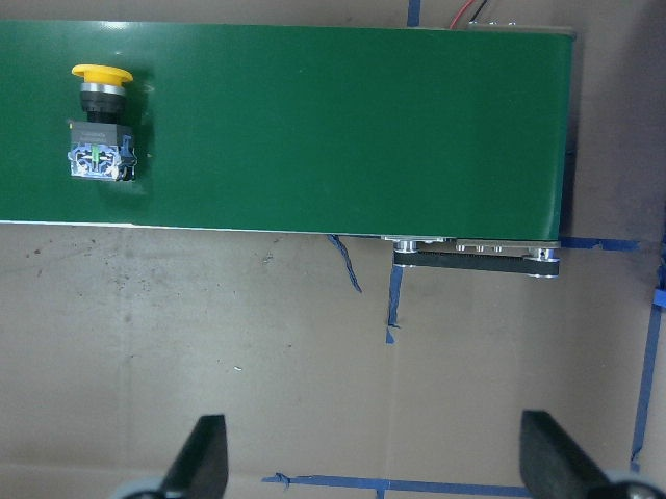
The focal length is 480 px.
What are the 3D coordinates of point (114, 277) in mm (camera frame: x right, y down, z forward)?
(-202, 25, 445)

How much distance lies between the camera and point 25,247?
1.455ft

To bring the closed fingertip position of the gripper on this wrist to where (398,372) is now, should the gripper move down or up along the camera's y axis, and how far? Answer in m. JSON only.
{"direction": "down", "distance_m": 0.057}

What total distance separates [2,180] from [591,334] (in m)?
0.513

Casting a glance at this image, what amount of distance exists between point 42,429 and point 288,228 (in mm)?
325

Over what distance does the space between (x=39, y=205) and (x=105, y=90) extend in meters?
0.104

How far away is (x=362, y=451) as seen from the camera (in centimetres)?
45.9

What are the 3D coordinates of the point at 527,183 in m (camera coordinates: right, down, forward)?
(0.143, -0.049, 0.361)

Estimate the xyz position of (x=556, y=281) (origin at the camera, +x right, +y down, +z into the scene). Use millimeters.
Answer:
(201, 29, 439)

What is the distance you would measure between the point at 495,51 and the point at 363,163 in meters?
0.125

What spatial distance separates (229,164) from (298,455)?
28.1 centimetres

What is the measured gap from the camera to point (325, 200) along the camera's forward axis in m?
0.364

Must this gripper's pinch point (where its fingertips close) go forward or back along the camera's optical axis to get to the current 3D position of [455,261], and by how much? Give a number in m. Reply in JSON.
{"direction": "forward", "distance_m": 0.222}

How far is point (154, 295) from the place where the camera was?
0.447 metres

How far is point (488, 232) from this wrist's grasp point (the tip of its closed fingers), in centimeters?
24.0

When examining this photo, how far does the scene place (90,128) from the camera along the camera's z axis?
343mm

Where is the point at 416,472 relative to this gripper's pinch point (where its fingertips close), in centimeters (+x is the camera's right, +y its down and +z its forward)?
(6.6, 15.5, 30.0)

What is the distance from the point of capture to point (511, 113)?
1.169ft

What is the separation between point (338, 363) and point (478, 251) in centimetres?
16.9

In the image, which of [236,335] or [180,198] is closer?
[180,198]

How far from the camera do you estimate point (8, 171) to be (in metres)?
0.368

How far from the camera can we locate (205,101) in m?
0.360

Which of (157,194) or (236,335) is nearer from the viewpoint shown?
(157,194)

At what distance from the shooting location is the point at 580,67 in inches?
16.48

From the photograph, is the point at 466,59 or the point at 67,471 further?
the point at 67,471
